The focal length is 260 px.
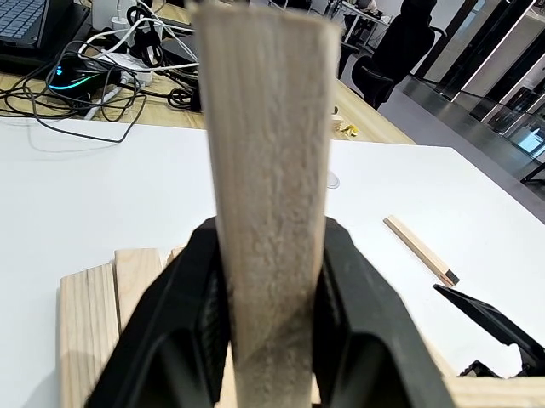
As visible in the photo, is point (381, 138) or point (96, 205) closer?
point (96, 205)

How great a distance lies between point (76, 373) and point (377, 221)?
413 millimetres

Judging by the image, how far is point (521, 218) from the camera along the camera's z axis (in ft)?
2.103

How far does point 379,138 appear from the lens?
711 millimetres

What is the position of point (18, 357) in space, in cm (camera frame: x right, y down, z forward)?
(-17.7, 10.4, 17.7)

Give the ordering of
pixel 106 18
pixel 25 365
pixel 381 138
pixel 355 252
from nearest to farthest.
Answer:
pixel 355 252, pixel 25 365, pixel 106 18, pixel 381 138

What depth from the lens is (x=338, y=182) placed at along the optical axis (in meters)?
0.471

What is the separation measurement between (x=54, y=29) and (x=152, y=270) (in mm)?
487

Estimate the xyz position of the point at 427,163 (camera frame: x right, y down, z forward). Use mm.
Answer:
(413, -122, 676)

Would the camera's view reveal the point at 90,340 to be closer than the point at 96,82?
Yes

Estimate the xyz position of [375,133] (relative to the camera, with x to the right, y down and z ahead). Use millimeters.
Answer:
(299, -219, 730)

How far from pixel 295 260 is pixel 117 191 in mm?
305

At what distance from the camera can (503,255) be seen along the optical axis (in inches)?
19.23

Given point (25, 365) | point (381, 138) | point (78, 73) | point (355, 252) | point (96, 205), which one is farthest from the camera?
point (381, 138)

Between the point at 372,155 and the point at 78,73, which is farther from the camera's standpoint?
the point at 372,155

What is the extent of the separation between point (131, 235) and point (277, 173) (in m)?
0.262

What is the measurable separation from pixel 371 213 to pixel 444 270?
0.135m

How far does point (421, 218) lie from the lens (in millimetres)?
483

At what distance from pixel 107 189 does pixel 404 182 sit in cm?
54.5

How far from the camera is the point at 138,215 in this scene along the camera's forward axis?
288 mm

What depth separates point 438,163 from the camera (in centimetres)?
70.0

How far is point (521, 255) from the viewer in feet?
1.682

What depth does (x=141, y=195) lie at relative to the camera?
308mm
